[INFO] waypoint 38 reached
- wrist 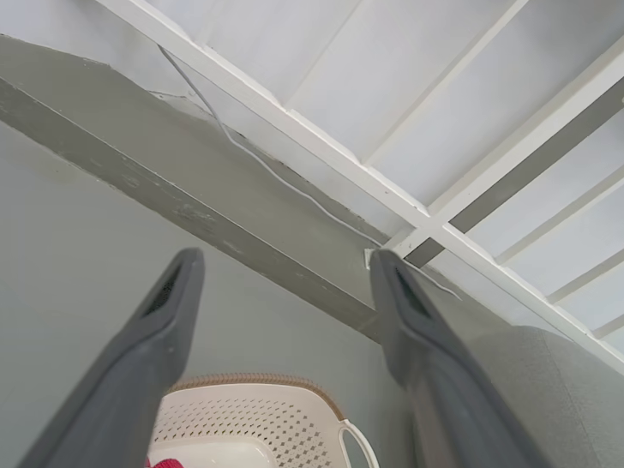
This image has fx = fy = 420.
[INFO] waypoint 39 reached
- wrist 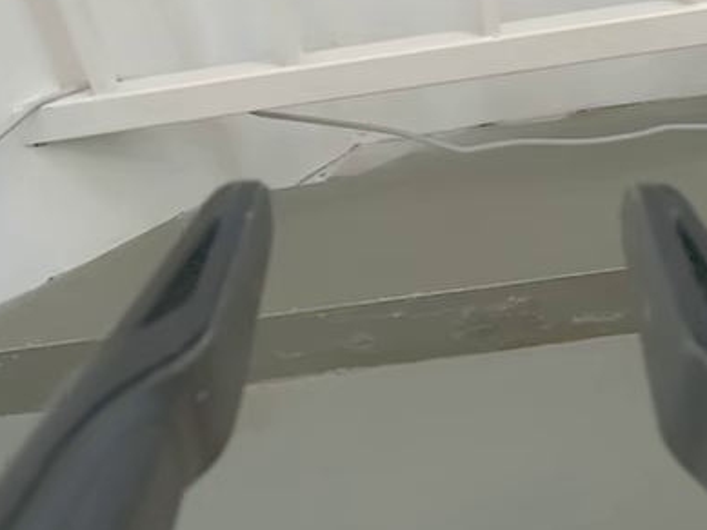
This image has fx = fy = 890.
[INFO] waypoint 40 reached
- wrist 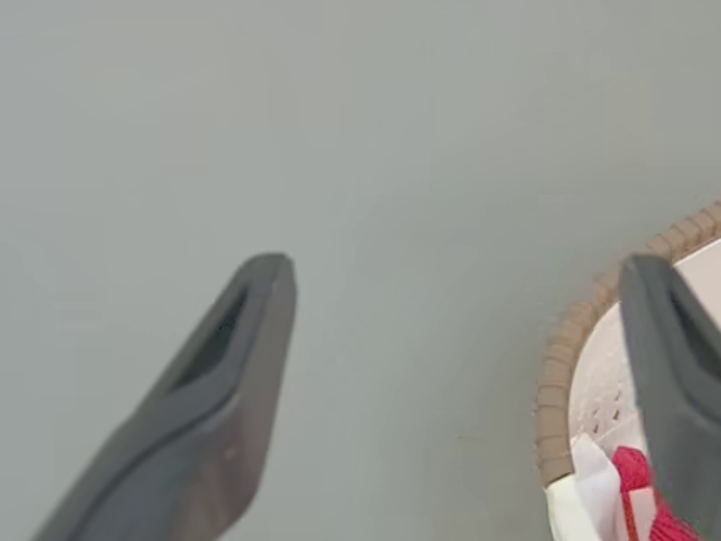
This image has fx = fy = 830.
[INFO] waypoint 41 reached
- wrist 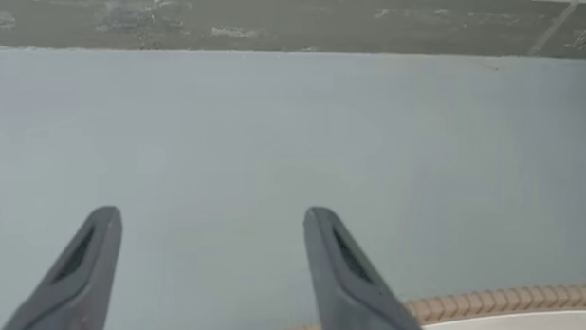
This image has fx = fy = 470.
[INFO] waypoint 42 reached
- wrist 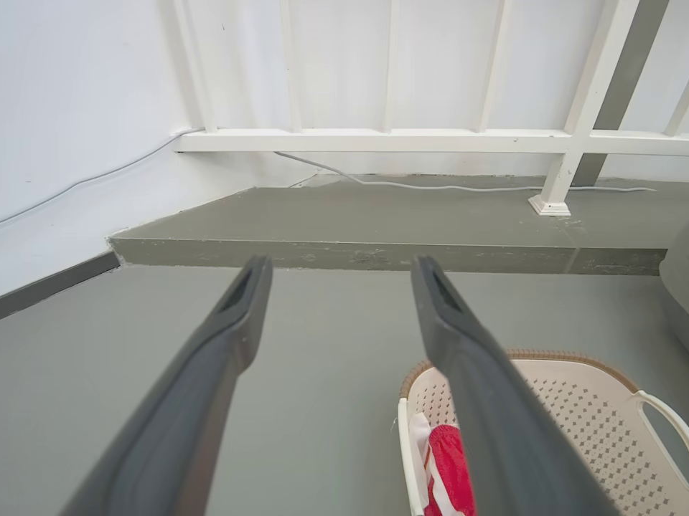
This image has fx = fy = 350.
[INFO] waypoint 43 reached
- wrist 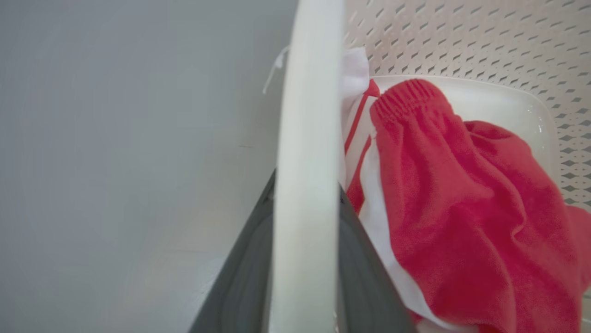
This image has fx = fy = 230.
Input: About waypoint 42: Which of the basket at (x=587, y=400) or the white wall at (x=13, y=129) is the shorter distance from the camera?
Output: basket
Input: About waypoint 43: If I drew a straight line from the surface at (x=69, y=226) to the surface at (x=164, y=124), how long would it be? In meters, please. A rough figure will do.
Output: 0.12
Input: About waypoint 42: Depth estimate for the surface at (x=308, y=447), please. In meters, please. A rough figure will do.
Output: 0.51
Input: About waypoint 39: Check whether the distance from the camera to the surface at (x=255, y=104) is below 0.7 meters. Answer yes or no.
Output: No.
